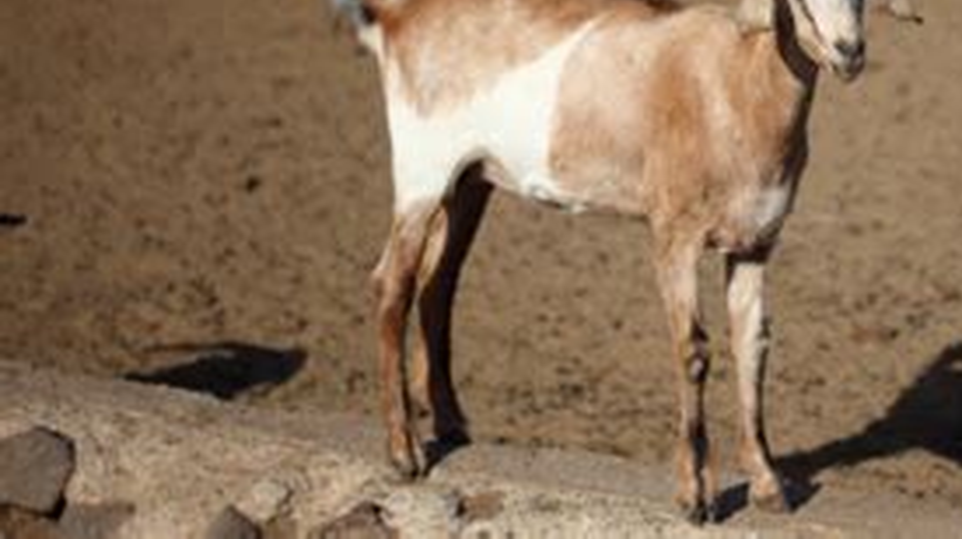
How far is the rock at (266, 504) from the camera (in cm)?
1180.5
